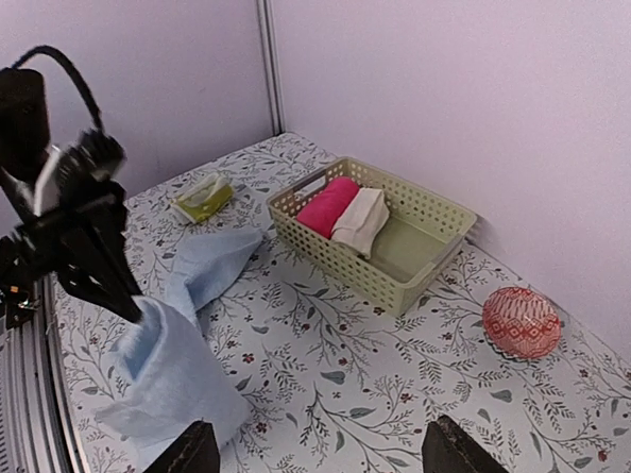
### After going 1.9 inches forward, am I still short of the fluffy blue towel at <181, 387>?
Yes

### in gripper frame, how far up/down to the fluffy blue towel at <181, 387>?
4.4 inches down

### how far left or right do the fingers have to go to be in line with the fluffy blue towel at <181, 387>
4.1 inches left

